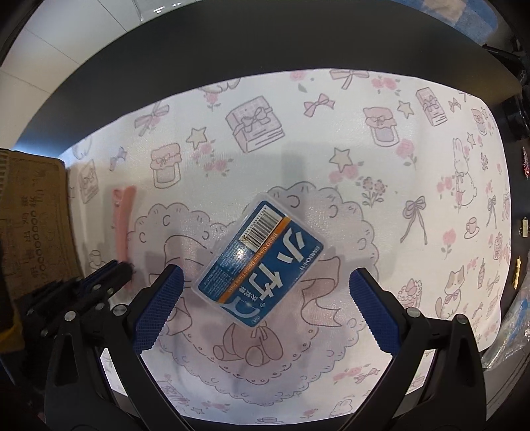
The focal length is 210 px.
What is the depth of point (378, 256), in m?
0.142
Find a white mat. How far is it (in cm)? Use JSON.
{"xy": [331, 139], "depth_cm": 14.2}
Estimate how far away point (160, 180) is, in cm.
15.0
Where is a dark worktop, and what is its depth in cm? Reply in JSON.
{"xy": [232, 60], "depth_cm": 14.5}
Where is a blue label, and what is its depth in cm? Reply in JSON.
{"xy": [257, 262], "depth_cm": 14.7}
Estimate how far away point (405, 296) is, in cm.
14.1
